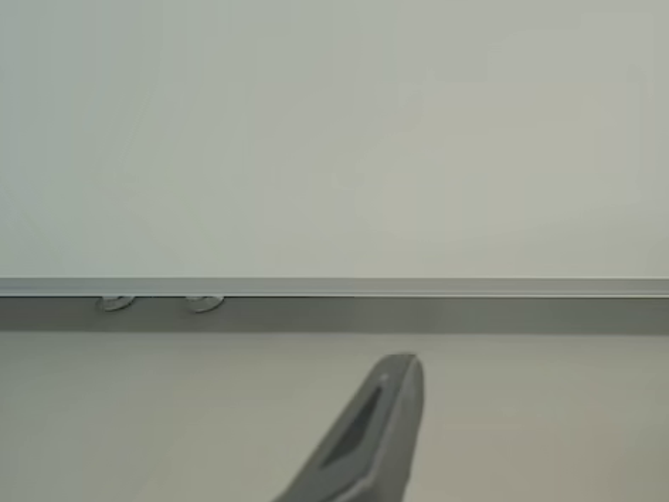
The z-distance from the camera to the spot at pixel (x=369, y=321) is sixty-nine centimetres.
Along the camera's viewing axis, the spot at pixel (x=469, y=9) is forty-six centimetres out.
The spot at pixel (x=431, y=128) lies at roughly fifty-two centimetres from the camera.
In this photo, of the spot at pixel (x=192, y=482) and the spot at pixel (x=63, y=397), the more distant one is the spot at pixel (x=63, y=397).
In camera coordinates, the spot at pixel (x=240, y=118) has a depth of fifty-six centimetres.
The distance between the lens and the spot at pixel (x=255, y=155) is fifty-seven centimetres.
